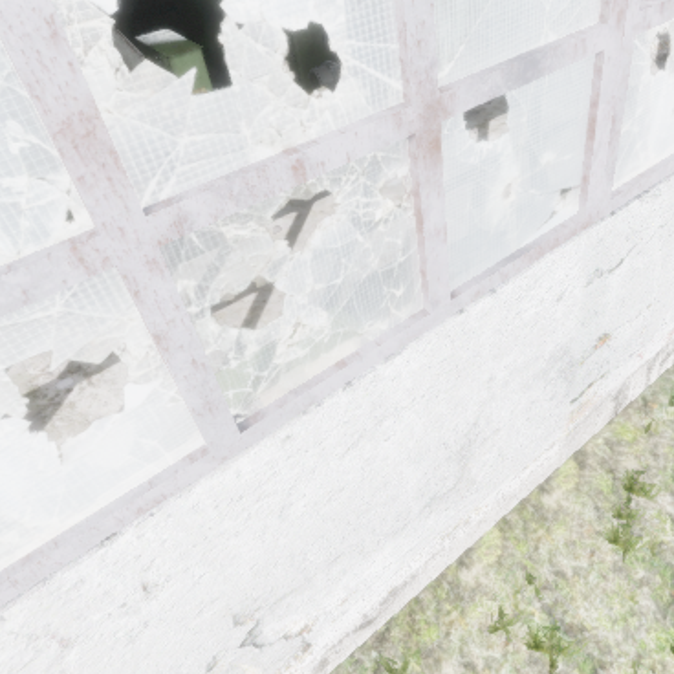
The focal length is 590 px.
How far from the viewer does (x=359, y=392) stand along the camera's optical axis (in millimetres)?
3112

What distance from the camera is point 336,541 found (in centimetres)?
377

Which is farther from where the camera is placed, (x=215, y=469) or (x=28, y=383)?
(x=28, y=383)

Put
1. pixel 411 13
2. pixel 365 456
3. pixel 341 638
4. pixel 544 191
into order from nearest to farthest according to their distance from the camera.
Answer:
1. pixel 411 13
2. pixel 365 456
3. pixel 341 638
4. pixel 544 191

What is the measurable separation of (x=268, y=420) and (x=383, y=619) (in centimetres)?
273

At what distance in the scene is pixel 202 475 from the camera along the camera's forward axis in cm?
284

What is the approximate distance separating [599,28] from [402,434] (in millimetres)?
2495

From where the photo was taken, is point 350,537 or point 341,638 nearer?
point 350,537

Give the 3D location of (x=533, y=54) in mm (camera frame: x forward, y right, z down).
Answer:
(2548, 937, -1347)

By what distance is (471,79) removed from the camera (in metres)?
2.43

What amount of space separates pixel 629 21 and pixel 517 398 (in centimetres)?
257

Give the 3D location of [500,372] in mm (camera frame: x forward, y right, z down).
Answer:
(3879, 1116, 223)

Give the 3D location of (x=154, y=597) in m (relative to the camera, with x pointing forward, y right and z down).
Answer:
(3.06, -0.82, 1.20)

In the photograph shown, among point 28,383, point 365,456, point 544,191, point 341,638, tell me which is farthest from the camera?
point 544,191

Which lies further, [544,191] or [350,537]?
[544,191]

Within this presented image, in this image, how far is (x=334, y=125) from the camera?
7.52 ft

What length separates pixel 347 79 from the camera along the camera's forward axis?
1015cm

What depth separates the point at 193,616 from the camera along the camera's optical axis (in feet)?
10.9

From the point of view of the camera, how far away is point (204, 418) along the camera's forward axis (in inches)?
104

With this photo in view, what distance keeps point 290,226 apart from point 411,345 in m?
6.09

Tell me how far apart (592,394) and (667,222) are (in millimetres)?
1659

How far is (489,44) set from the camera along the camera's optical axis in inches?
455

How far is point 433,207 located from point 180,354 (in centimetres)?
130
